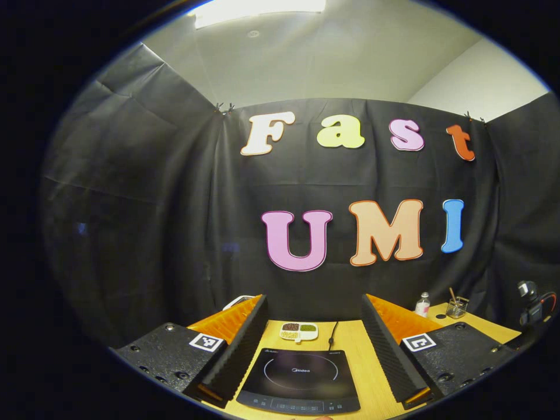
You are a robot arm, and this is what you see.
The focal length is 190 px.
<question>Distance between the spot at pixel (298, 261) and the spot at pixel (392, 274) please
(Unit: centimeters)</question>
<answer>42.0</answer>
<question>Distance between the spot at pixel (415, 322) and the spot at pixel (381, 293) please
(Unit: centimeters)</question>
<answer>76.8</answer>
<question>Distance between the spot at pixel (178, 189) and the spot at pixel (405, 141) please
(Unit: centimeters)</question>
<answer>109.3</answer>
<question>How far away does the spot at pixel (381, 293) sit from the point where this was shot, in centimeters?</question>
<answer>65.9</answer>
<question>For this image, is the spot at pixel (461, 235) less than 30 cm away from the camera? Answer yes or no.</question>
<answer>no</answer>
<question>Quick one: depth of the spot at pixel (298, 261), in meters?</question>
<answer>0.758</answer>
